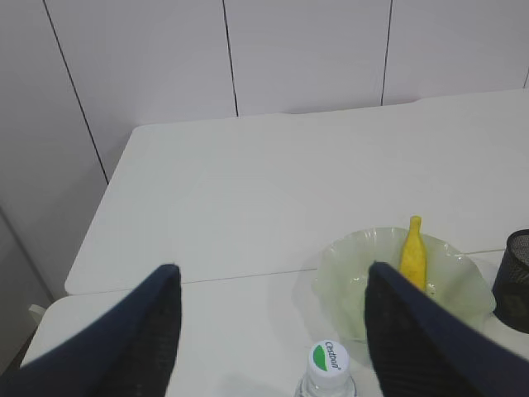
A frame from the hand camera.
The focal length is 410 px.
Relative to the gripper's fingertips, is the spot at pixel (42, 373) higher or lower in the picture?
Lower.
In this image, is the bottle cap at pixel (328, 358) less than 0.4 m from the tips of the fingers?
Yes.
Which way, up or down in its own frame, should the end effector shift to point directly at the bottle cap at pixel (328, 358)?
Down.
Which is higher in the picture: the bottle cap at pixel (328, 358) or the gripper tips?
The gripper tips.
